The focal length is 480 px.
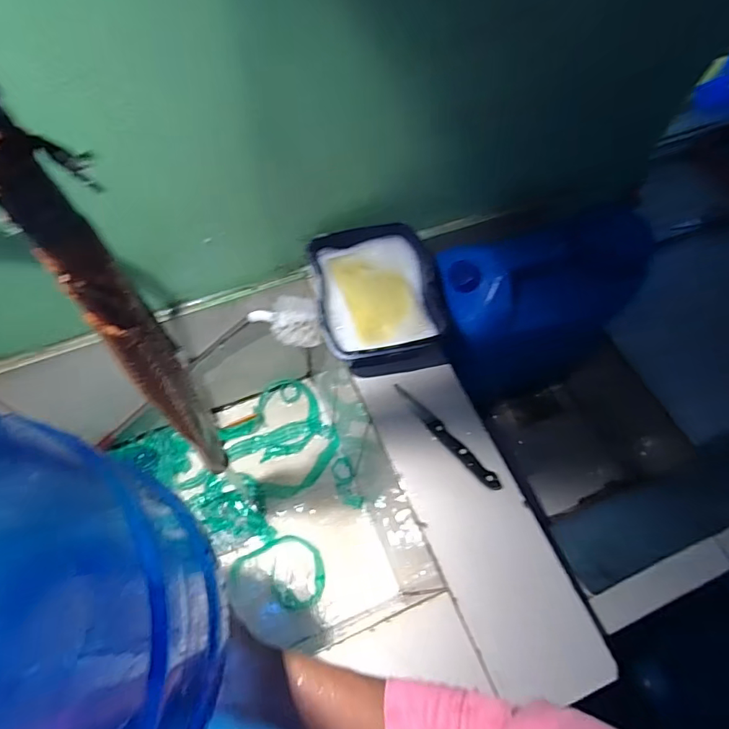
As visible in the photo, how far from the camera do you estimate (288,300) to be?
71.9cm

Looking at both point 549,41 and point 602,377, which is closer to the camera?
point 549,41

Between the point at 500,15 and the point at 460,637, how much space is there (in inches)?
37.96

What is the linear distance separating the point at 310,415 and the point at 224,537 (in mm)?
290

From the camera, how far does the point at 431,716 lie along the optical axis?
36.9cm

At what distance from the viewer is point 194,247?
0.622m

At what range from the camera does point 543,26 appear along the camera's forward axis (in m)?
0.815

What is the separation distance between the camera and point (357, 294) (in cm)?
64.6

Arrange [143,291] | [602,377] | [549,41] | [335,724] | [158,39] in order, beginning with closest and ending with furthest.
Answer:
[335,724] < [158,39] < [143,291] < [549,41] < [602,377]

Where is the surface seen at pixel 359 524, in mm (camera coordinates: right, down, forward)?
(-11, 305, 930)

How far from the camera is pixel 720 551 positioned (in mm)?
775

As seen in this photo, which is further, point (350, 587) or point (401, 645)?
point (350, 587)

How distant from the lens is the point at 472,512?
608 millimetres

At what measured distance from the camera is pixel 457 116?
970 millimetres

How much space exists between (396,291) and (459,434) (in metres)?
0.208

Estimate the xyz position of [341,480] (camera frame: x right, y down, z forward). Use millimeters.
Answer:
(-47, 229, 966)

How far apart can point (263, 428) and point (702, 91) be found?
4.103ft

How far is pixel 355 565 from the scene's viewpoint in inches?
35.78

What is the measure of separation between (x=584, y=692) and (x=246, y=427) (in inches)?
27.40

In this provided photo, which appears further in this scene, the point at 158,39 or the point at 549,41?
the point at 549,41

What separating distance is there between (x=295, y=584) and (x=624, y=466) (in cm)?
71.1

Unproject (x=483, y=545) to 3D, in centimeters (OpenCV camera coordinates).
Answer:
(14.3, 21.7, 59.8)

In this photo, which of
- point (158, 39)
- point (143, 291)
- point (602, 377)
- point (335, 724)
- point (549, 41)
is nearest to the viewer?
point (335, 724)
